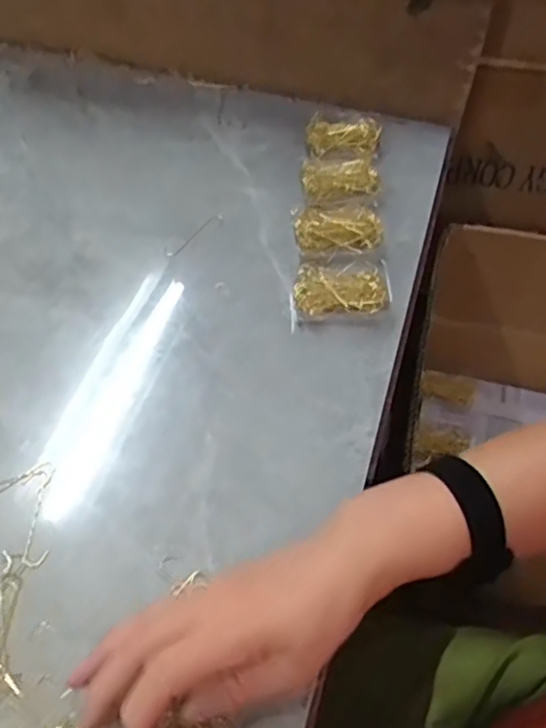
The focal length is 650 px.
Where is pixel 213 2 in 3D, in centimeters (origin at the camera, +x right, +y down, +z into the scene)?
(-5.8, -35.6, 63.2)

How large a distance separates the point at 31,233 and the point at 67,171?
0.091 metres

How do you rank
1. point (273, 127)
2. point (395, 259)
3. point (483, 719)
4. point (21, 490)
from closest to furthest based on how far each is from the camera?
point (21, 490) → point (483, 719) → point (395, 259) → point (273, 127)

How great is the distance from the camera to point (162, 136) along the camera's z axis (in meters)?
0.659

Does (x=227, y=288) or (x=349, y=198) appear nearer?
(x=227, y=288)

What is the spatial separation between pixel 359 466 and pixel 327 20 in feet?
1.558

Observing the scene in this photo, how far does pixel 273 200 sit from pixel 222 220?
0.054m

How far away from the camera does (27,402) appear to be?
1.534 feet

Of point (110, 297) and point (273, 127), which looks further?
point (273, 127)

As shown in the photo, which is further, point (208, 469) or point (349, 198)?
point (349, 198)

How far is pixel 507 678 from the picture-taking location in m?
0.503

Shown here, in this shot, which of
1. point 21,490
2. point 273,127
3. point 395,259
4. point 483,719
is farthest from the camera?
point 273,127

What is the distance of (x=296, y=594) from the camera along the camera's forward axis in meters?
0.335

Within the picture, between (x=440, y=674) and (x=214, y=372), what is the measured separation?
29.6 centimetres

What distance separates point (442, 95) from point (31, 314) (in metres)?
0.471

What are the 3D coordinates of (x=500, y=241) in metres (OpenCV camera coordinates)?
(0.245, -0.132, 0.693)

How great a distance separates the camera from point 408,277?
0.538 m

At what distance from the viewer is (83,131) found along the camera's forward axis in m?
0.665

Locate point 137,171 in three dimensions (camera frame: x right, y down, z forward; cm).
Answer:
(-13.2, -18.8, 62.9)

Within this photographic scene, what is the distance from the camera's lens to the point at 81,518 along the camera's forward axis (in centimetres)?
41.1

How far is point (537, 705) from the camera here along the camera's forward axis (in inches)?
17.77

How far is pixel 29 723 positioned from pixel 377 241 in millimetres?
415

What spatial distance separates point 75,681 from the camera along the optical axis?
336 mm
